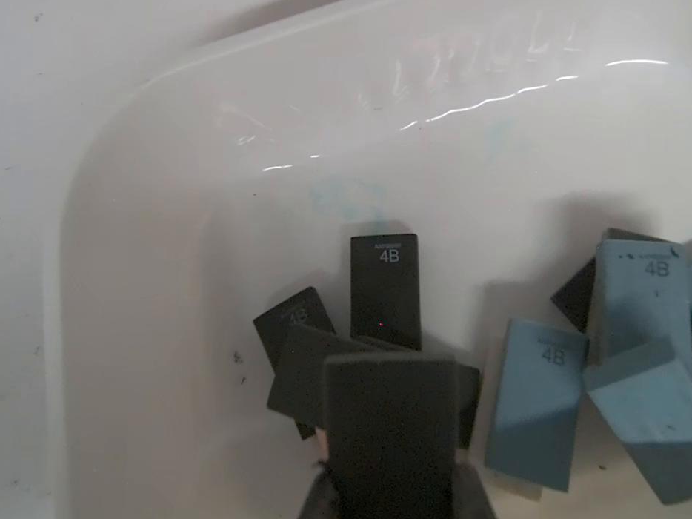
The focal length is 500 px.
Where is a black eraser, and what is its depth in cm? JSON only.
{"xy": [381, 256], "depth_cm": 18.4}
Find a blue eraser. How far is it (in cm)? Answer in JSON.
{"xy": [544, 354], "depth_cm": 15.8}
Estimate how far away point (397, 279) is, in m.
0.18
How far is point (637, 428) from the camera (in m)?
0.14
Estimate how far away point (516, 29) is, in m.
0.17
